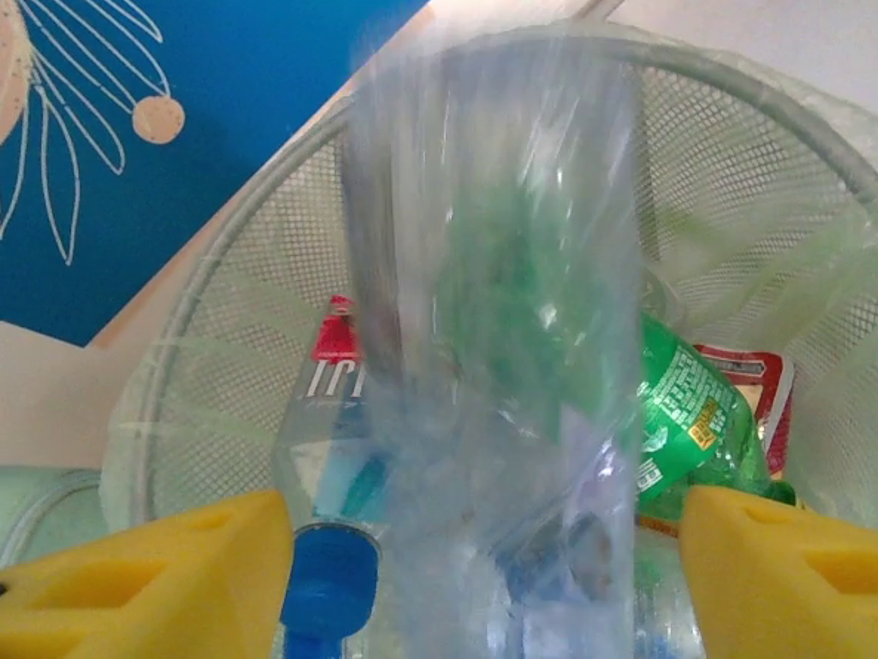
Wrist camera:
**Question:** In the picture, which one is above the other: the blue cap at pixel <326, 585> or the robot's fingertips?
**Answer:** The robot's fingertips.

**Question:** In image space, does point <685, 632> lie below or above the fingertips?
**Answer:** Below.

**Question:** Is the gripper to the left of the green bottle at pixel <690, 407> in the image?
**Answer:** Yes.

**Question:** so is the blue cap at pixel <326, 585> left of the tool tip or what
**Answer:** Yes.

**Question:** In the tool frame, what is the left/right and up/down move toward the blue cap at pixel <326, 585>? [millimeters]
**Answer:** Left: 48 millimeters, down: 84 millimeters.

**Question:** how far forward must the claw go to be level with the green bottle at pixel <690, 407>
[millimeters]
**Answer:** 92 millimeters.

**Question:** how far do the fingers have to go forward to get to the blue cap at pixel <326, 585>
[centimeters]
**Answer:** 5.3 centimeters.

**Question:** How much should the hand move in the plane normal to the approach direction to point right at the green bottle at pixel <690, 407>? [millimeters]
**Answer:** Right: 70 millimeters, down: 44 millimeters.

